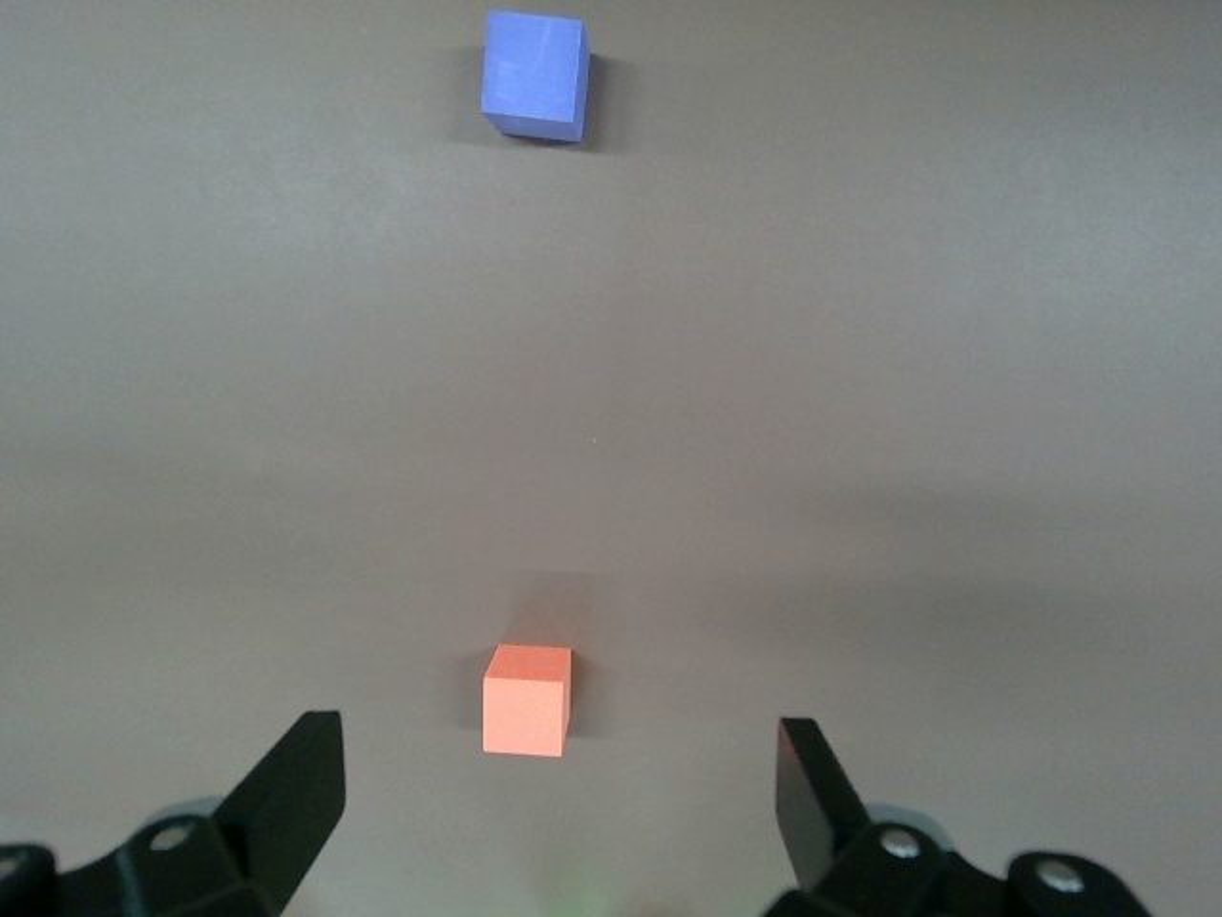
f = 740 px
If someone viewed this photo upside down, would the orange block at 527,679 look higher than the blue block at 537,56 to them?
yes
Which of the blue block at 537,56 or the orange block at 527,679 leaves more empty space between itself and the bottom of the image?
the blue block
